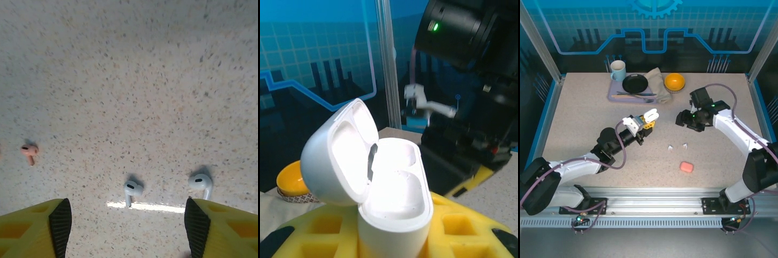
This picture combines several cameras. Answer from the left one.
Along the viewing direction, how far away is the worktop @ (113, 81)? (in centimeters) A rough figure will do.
Depth: 23cm.
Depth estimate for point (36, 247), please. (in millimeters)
It's about 61mm away.
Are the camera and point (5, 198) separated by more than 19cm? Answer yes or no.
yes
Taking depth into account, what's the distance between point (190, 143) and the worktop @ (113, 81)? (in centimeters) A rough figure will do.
About 10cm.
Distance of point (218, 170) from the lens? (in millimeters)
202mm from the camera.
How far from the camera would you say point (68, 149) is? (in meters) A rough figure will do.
Estimated at 0.27m.
